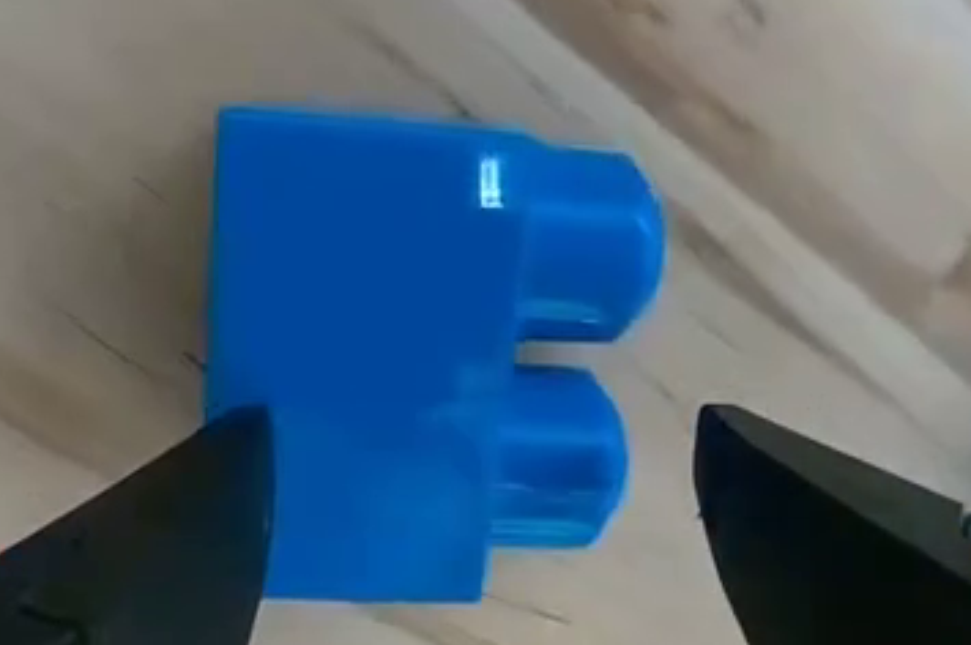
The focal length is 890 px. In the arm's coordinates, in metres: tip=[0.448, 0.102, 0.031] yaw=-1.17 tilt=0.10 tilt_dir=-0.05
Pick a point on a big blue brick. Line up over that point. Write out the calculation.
Big blue brick: pixel (422, 353)
Spot straight below the gripper: (491, 426)
Error right in the picture: about -0.009 m
Error up in the picture: about 0.010 m
Picture right, in the arm's axes = (cos(yaw), sin(yaw)) = (cos(-1.17), sin(-1.17)) = (0.390, -0.921)
Picture up, in the arm's axes = (-sin(yaw), cos(yaw)) = (0.921, 0.390)
Move = error right * picture right + error up * picture up = -0.009 * (0.390, -0.921) + 0.010 * (0.921, 0.390) = (0.006, 0.012) m
New position = tip + move = (0.448, 0.102) + (0.006, 0.012) = (0.454, 0.114) m
Length of the move = sqrt(0.006^2 + 0.012^2) = 0.013 m
Lined up already (within 0.02 m)? 0.013 < 0.02, so yes
